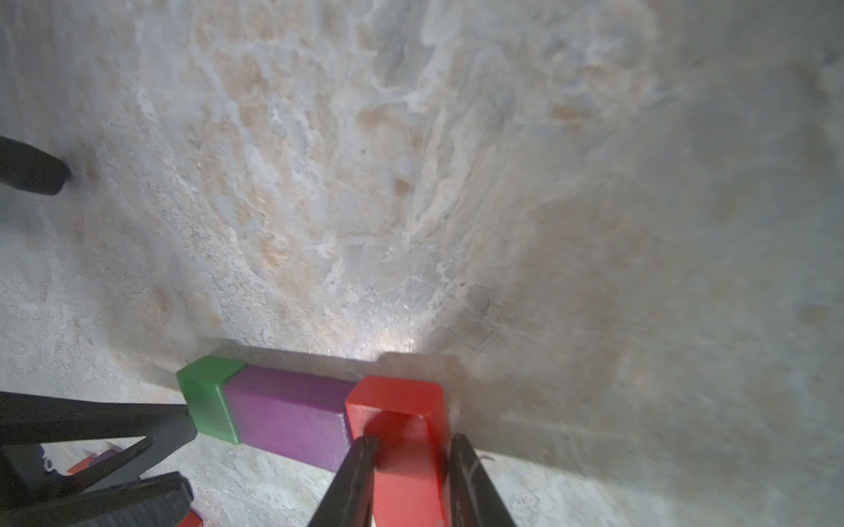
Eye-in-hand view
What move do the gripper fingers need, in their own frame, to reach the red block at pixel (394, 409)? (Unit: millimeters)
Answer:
5 mm to the left, then 17 mm up, then 2 mm back.
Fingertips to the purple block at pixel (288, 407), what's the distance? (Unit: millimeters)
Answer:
46 mm.
